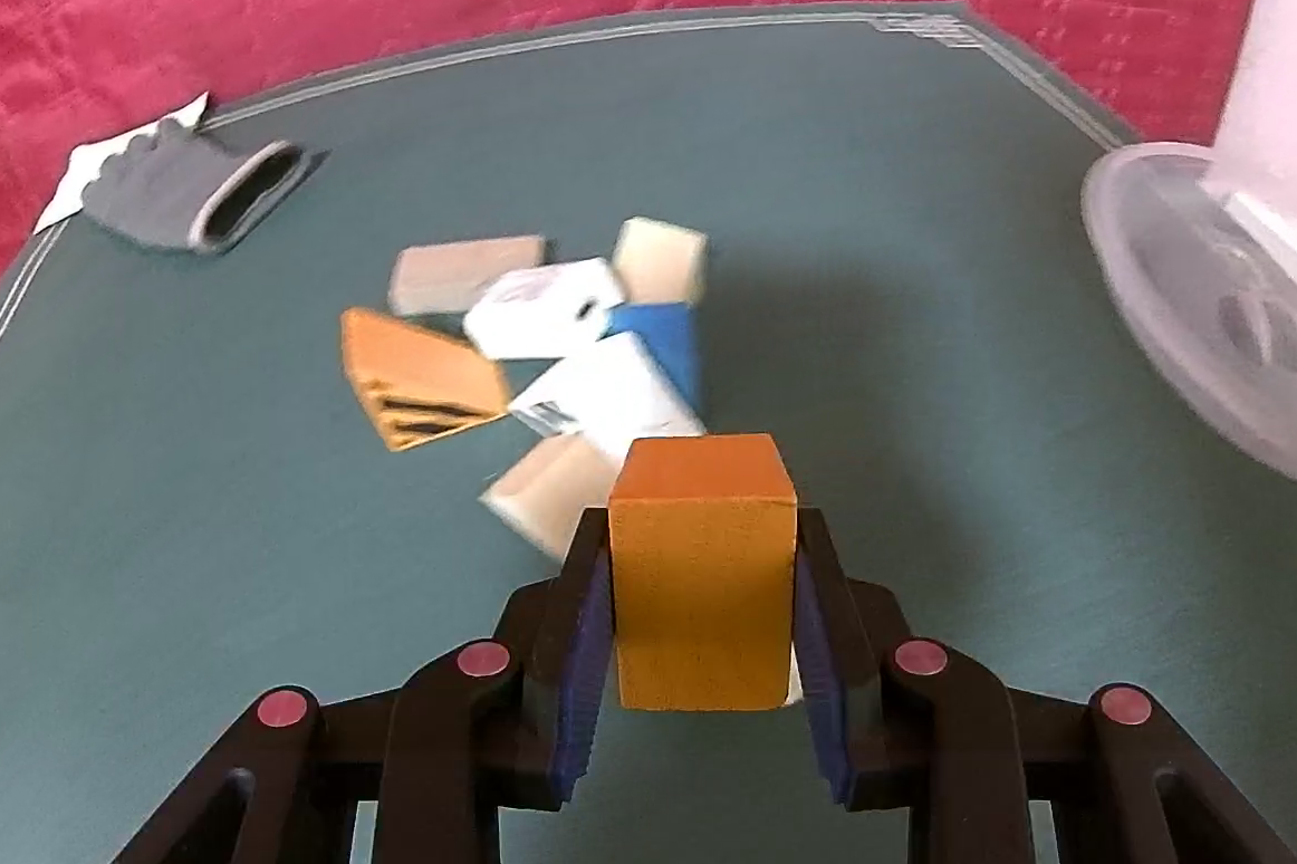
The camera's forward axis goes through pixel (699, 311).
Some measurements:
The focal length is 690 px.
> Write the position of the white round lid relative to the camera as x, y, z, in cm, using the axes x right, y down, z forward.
25.7, -2.8, 26.9
